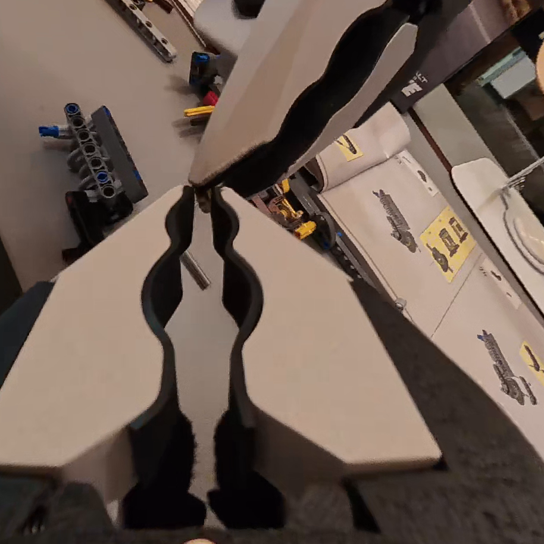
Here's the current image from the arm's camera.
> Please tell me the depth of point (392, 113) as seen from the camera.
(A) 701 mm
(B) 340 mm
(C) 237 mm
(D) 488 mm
(D) 488 mm
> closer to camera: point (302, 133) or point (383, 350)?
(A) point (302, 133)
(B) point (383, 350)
(B) point (383, 350)
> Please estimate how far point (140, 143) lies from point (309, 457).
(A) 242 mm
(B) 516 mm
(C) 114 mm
(A) 242 mm
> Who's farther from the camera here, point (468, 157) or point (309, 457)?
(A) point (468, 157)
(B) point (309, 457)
(A) point (468, 157)
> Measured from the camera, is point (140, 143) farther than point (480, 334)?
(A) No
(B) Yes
(A) No
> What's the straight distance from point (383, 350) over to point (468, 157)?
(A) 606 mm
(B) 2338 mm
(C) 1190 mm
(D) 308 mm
(A) 606 mm
